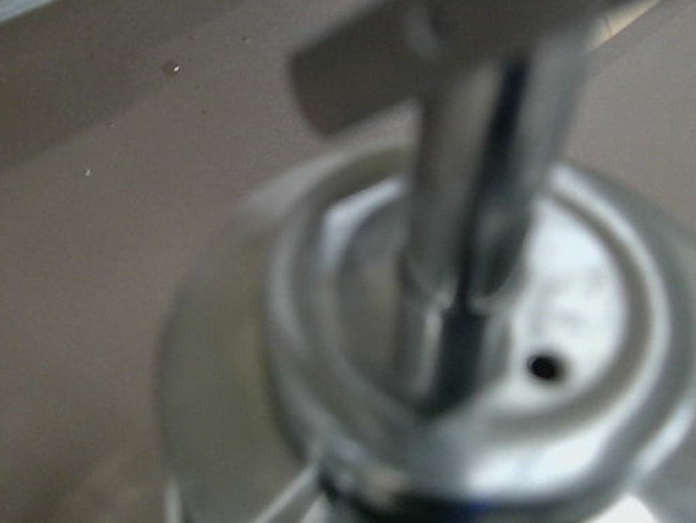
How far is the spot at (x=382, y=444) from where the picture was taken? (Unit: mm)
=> 109 millimeters
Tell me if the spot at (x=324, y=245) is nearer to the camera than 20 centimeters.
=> yep
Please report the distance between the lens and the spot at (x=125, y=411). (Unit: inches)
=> 10.0 inches
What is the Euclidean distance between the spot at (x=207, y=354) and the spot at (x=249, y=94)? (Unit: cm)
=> 15.6 centimeters
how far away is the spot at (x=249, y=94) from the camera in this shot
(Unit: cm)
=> 25.5 centimeters
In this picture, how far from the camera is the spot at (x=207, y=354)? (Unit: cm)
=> 12.6 centimeters
